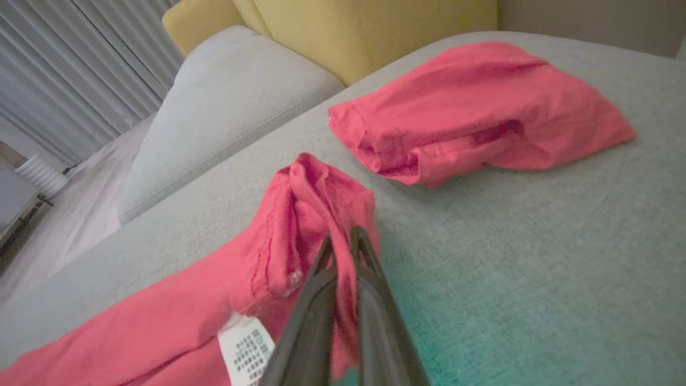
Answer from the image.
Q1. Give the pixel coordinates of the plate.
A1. Not visible.

Q2. Which object has the greater depth, the spot at pixel (212, 351) or the spot at pixel (291, 114)?
A2. spot at pixel (291, 114)

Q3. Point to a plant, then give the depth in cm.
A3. Not visible.

Q4. How far is the spot at pixel (385, 20) from me, looking through this camera, in cm?
A4. 42.7

